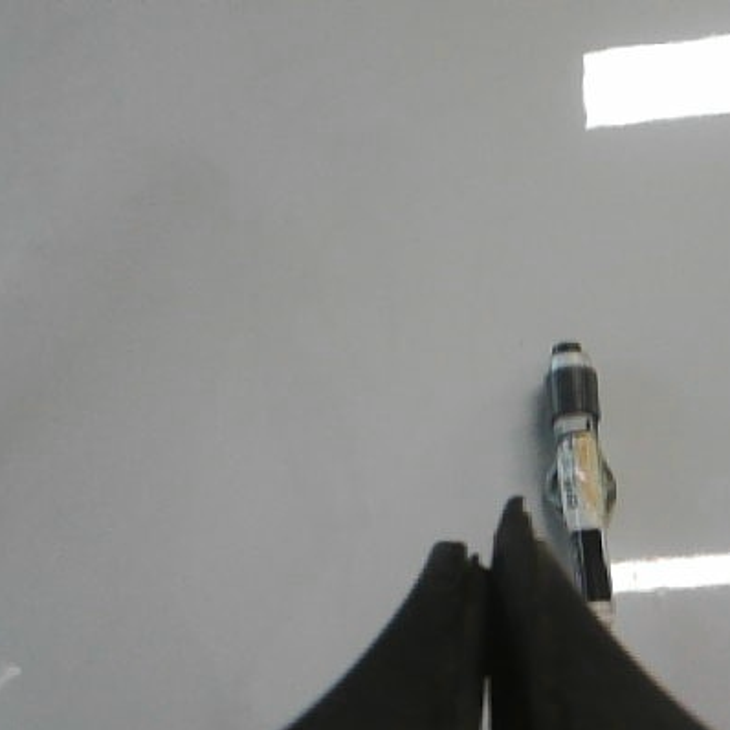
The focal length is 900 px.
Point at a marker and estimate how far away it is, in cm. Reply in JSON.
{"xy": [580, 485], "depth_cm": 36.3}
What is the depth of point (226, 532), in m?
0.385
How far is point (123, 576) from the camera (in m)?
0.381
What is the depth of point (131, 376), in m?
0.402
